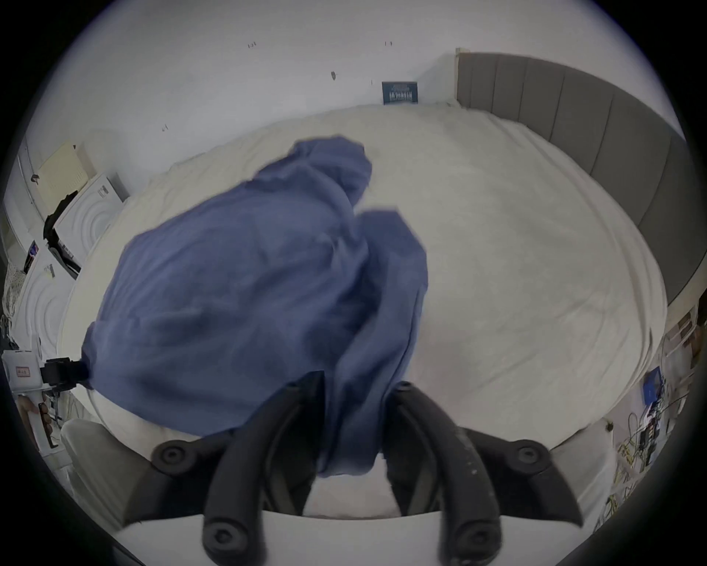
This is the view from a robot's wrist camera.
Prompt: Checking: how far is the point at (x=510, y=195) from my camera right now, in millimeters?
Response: 236 millimeters.

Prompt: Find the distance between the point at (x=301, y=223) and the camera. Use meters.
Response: 0.214 meters.

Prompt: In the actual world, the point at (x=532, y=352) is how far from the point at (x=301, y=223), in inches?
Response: 10.3 inches.

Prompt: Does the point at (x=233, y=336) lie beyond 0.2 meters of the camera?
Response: No.

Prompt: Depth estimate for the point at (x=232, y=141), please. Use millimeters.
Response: 696 millimeters.

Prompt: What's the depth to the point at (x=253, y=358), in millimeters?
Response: 149 millimeters.

